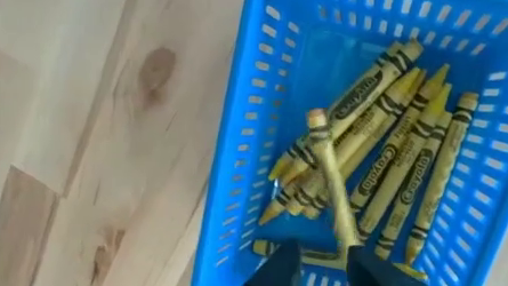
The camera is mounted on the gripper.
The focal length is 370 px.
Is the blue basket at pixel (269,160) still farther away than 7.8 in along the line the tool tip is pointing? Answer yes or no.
no
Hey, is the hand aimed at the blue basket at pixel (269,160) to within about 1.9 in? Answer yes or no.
yes
